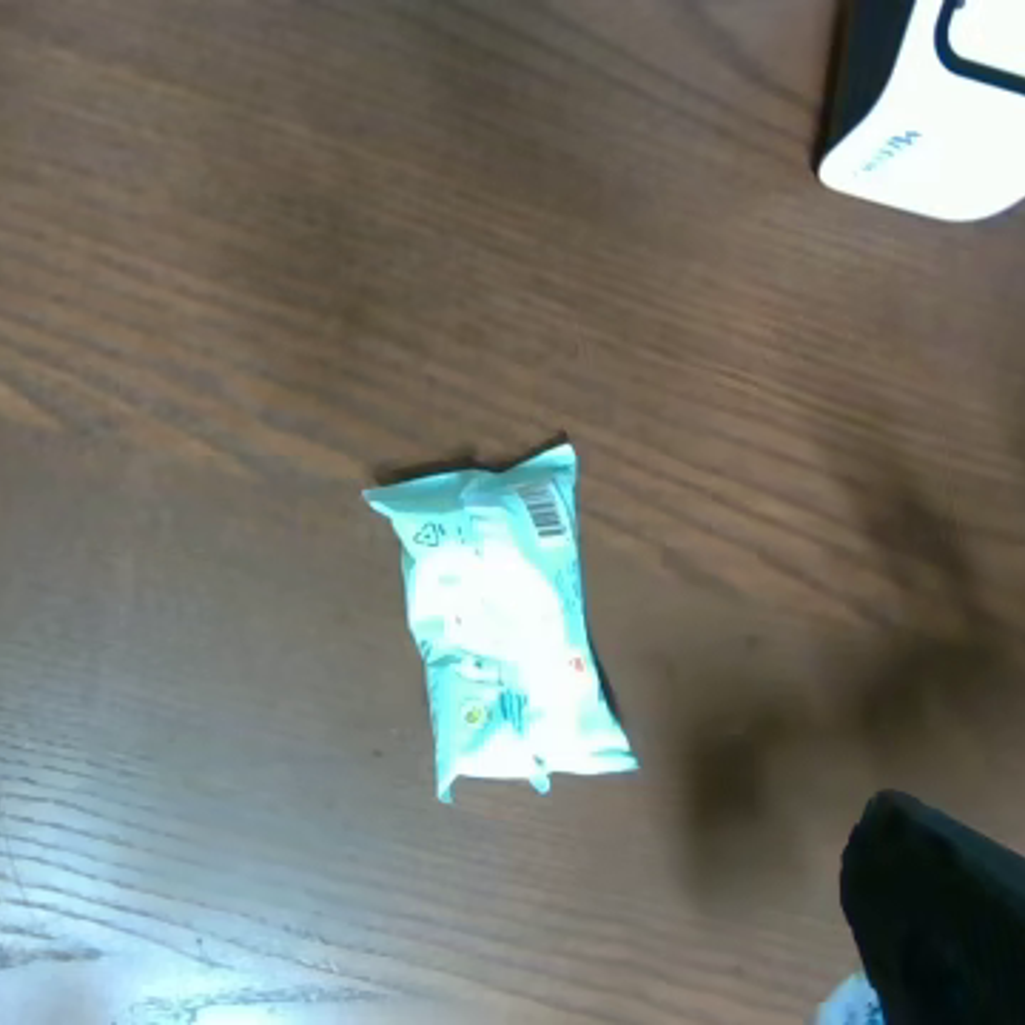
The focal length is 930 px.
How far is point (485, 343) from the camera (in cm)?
37.2
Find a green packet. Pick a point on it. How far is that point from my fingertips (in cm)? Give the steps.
Where the fingertips would meet: pixel (391, 842), depth ~ 9.5 cm
Green packet: pixel (505, 627), depth ~ 33.3 cm
Ahead = object depth - fingertip depth = 33.3 - 9.5 = 23.8 cm
Right of the fingertips ~ 3.9 cm
Down from the fingertips ~ 0.7 cm
Distance = sqrt(ahead**2 + right**2 + down**2) = sqrt(23.8**2 + 3.9**2 + 0.7**2) = 24.1 cm
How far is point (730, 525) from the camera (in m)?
0.39
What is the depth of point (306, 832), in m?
0.35
